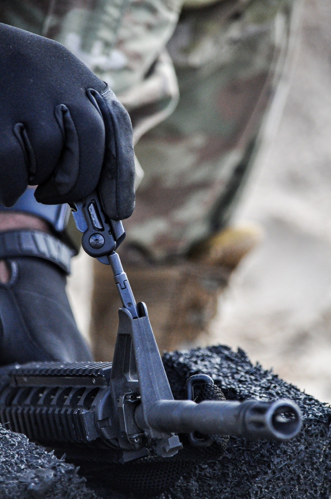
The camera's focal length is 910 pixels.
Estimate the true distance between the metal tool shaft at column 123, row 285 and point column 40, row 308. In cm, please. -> 20.5 centimeters
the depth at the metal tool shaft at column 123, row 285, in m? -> 0.567 meters
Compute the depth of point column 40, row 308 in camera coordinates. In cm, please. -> 75.5 centimeters
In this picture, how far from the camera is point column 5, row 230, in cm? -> 79.6 centimeters
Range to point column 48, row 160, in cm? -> 59.2 centimeters
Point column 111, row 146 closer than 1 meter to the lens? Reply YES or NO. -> YES
